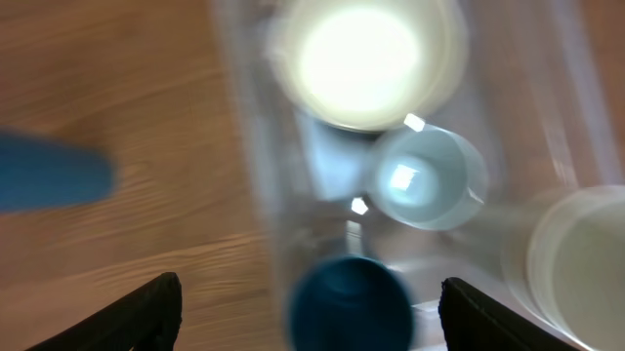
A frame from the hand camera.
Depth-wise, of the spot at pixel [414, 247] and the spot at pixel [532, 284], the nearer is the spot at pixel [532, 284].
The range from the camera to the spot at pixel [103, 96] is 16.7 inches.
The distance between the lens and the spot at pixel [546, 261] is 6.7 inches.
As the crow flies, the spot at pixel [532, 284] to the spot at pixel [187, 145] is 15.1 inches.
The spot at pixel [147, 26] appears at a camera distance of 16.7 inches.
